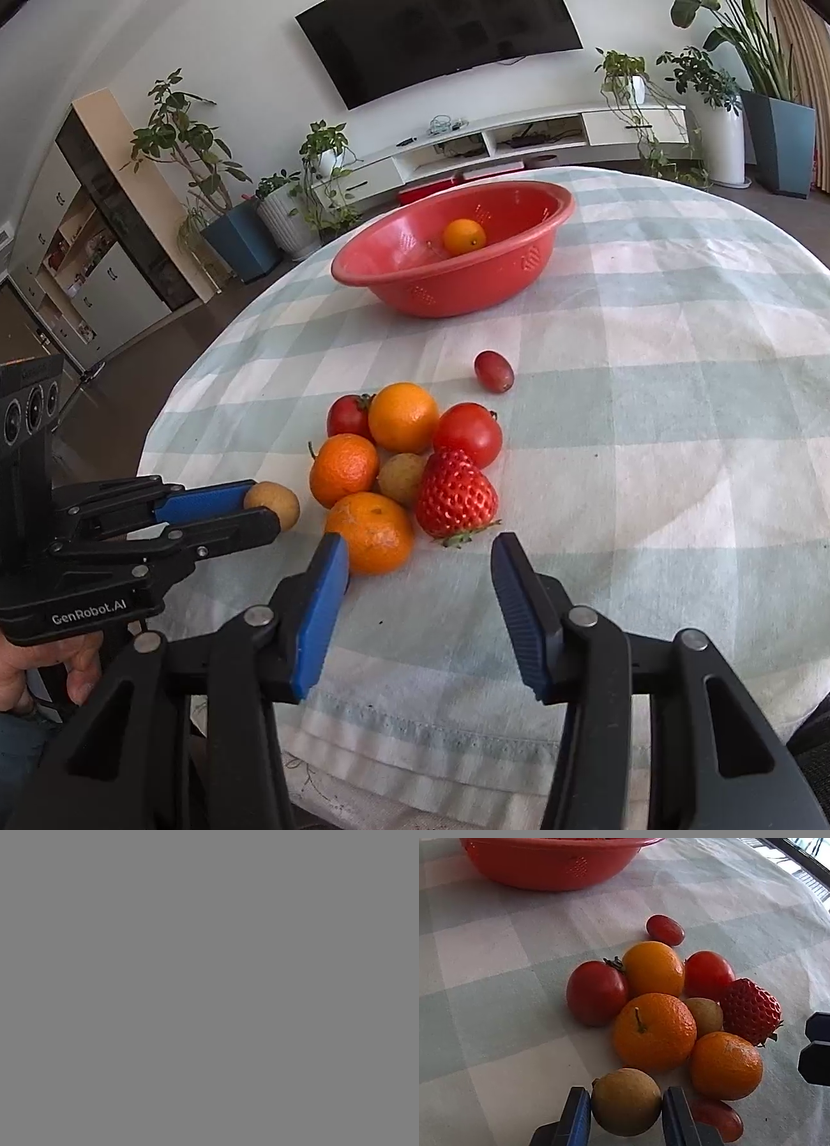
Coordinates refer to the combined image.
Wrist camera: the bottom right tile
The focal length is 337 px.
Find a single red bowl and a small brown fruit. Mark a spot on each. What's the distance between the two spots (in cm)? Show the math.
Single red bowl: at (549, 866), depth ≈ 20.5 cm
Small brown fruit: at (626, 1102), depth ≈ 11.6 cm
Offset in the image plane ≈ 13.9 cm
Depth offset = 20.5 - 11.6 = 8.9 cm
Straight-line distance = √(offset in the image plane² + depth offset²) = √(13.9² + 8.9²) = 16.5 cm
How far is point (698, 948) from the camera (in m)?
0.24
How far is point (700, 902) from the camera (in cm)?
28.7
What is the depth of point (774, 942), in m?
0.28
